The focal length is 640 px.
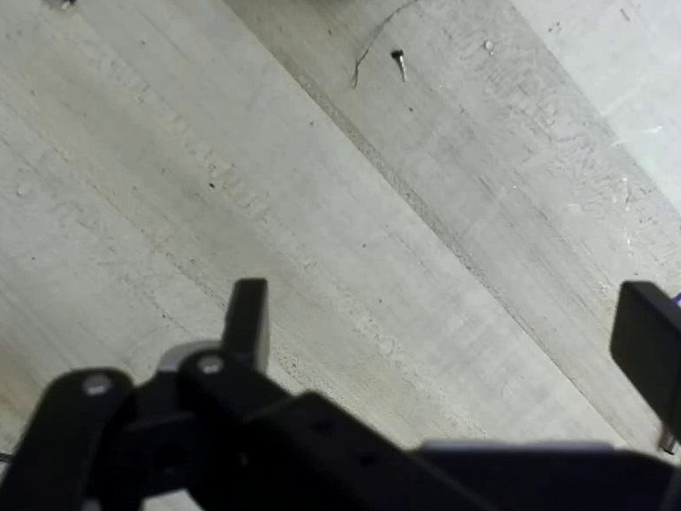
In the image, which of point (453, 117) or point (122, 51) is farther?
point (453, 117)

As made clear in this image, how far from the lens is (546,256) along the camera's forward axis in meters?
0.306

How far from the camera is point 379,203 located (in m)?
0.287

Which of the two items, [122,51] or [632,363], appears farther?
[122,51]

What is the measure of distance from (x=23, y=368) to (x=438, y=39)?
0.749 feet

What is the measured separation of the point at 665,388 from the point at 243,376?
90mm

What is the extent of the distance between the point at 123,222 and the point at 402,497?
0.722ft

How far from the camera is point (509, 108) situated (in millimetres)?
289

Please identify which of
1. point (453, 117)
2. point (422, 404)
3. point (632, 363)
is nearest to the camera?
point (632, 363)

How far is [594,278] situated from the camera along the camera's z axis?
31.2 centimetres

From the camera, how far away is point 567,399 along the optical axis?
1.055 ft

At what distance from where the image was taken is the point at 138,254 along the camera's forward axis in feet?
0.894

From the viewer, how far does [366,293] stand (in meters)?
0.293

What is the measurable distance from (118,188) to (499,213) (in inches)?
6.65

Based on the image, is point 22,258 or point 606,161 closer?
point 22,258

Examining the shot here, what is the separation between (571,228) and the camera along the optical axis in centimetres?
30.5

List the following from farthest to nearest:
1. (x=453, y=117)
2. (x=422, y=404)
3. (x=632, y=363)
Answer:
(x=422, y=404) → (x=453, y=117) → (x=632, y=363)

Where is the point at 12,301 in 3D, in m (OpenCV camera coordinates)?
(-0.138, 0.019, 0.267)

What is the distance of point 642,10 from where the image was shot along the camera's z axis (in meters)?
0.292

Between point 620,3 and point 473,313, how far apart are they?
15.5cm

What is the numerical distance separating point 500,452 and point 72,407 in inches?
2.59

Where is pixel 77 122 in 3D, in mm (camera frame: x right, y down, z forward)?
(-107, -55, 259)

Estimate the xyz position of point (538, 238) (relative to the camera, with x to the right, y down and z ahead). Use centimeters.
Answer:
(9.2, -0.8, 30.3)
